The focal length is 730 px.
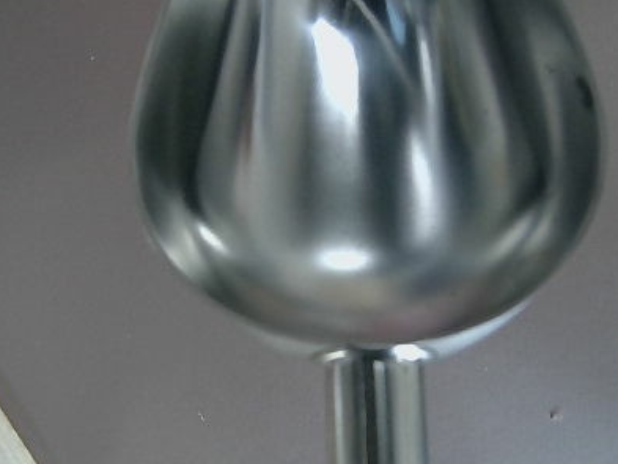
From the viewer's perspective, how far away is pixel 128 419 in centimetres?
38.4

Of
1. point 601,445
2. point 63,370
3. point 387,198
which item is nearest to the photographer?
point 387,198

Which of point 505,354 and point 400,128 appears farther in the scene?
point 505,354

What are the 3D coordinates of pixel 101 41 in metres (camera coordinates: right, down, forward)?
(-0.094, -0.086, 0.333)

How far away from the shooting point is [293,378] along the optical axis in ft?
1.26

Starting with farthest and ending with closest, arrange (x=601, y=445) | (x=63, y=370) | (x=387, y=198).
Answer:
(x=601, y=445)
(x=63, y=370)
(x=387, y=198)

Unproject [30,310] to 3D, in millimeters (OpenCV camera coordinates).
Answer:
(-139, 39, 364)

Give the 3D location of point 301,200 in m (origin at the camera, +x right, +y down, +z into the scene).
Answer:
(-0.001, -0.005, 0.118)

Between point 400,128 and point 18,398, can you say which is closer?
point 400,128

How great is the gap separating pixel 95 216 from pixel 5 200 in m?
0.04

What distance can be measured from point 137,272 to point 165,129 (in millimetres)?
239

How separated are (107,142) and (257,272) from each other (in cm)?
24.4

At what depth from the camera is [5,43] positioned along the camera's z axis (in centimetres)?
33.0

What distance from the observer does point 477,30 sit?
4.90 inches

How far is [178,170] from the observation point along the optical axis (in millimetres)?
131

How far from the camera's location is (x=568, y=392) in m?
0.40

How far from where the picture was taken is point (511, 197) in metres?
0.12

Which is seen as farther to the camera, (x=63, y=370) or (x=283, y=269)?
(x=63, y=370)

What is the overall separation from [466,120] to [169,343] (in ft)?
0.93

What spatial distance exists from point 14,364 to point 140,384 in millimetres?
64

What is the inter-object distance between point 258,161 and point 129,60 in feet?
0.78

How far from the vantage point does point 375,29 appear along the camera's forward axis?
0.12m

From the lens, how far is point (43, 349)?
37.0cm
